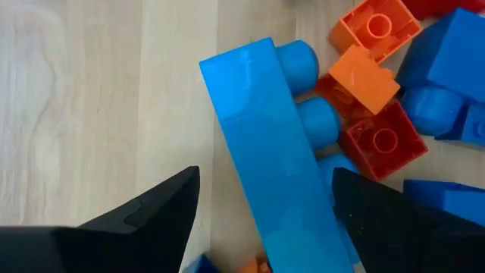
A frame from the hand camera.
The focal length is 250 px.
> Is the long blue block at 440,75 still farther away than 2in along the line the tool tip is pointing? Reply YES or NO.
NO
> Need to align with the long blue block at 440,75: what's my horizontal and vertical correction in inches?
3.3in right, 1.7in up
